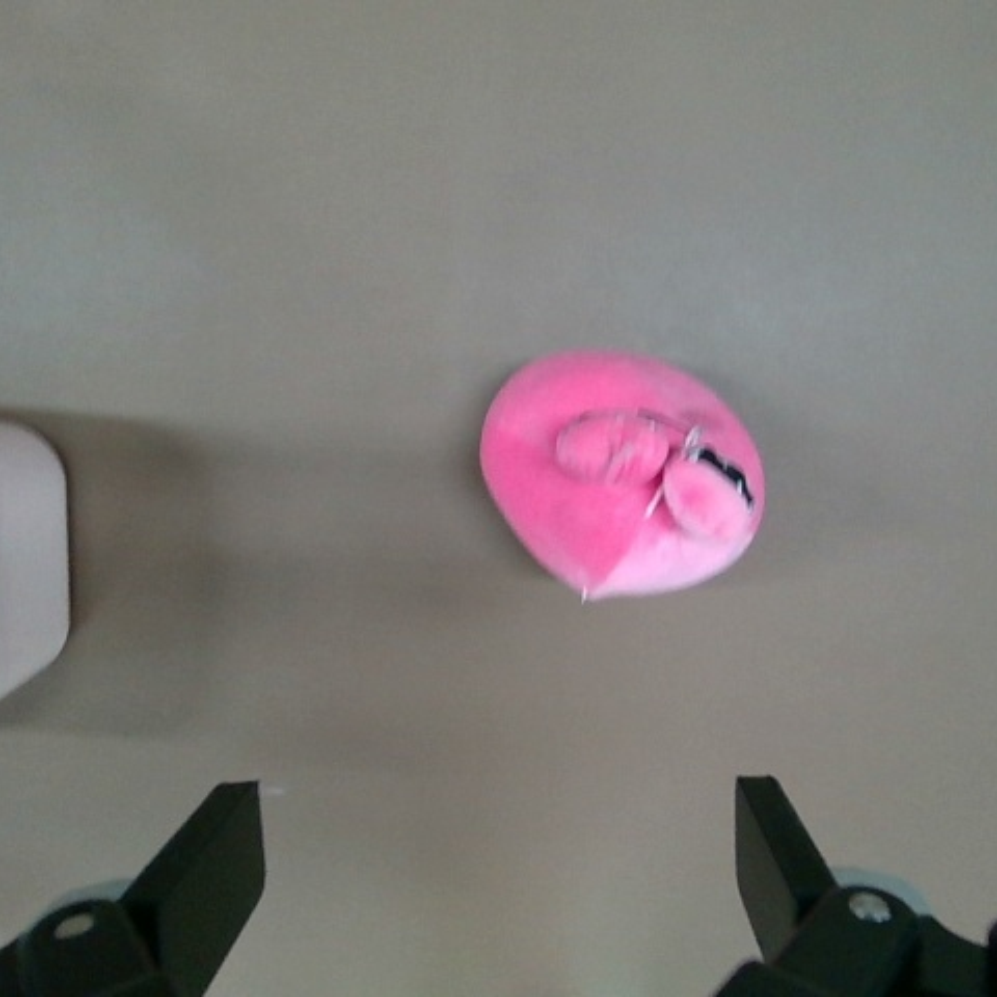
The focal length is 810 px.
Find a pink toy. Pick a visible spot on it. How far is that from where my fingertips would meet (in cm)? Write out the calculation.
Where the fingertips would meet: pixel (500, 794), depth ≈ 16.4 cm
Pink toy: pixel (624, 476), depth ≈ 44.7 cm
Ahead = object depth − fingertip depth = 44.7 − 16.4 = 28.3 cm
Right of the fingertips ≈ 5.0 cm
Down from the fingertips ≈ -7.4 cm
Distance = √(ahead² + right² + down²) = √(28.3² + 5.0² + (-7.4)²) = 29.7 cm
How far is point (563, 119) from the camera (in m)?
0.556
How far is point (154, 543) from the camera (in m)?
0.615
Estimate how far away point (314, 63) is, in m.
0.556
